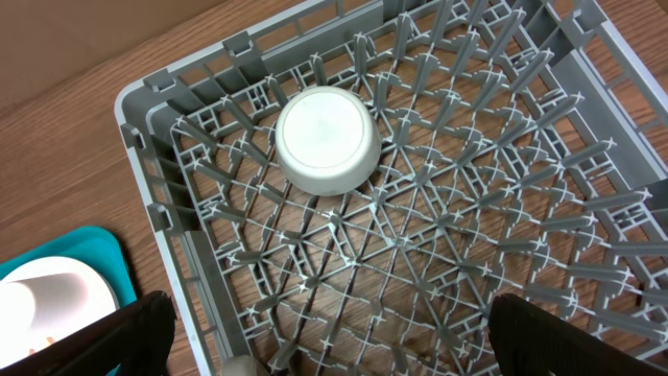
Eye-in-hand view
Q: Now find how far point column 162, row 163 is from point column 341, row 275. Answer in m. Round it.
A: Approx. 0.25m.
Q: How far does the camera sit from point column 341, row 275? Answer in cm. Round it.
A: Approx. 39cm.
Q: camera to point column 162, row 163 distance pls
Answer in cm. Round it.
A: Approx. 39cm.
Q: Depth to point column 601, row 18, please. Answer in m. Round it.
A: Approx. 0.32m.
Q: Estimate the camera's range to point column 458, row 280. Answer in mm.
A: Approx. 365mm.
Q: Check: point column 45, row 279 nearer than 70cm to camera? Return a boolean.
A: True
